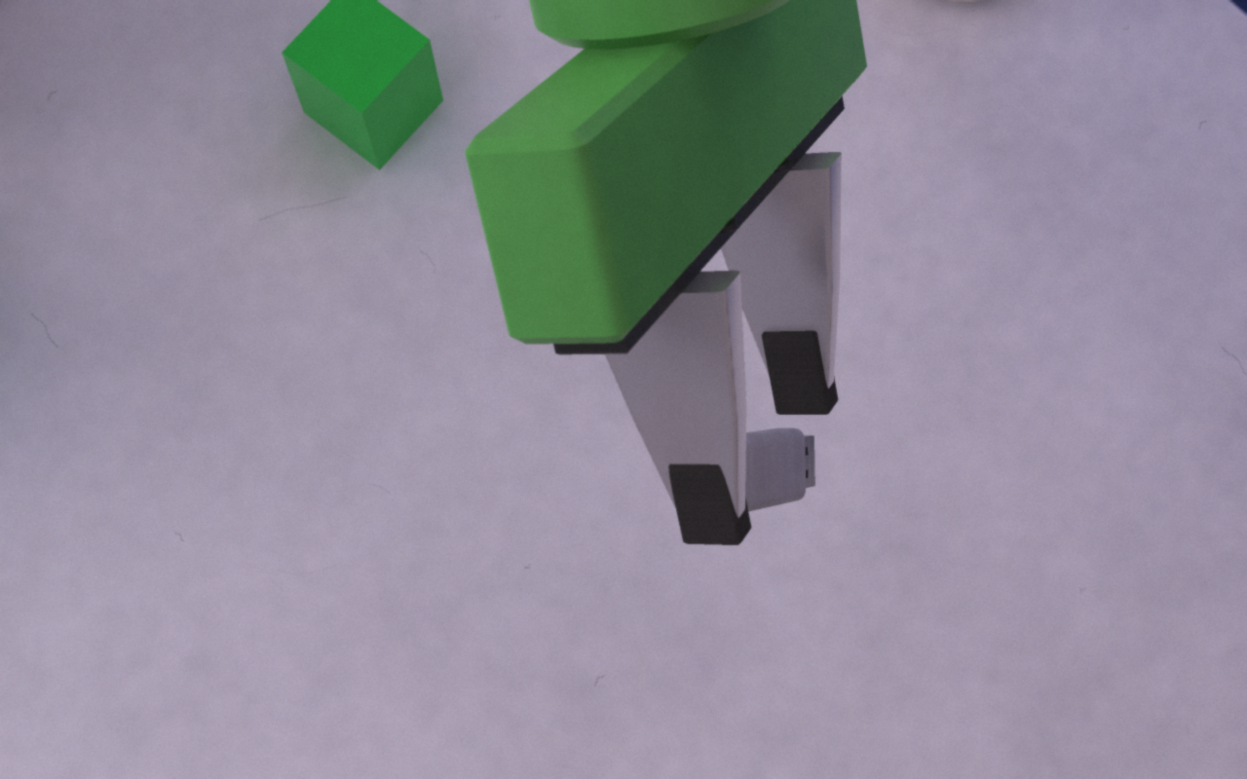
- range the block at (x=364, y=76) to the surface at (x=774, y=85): 344 mm
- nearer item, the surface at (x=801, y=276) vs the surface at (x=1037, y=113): The surface at (x=801, y=276)
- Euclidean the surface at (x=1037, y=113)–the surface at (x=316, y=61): 270 mm
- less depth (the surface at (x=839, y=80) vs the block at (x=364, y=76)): The surface at (x=839, y=80)
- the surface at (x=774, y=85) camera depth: 461 mm
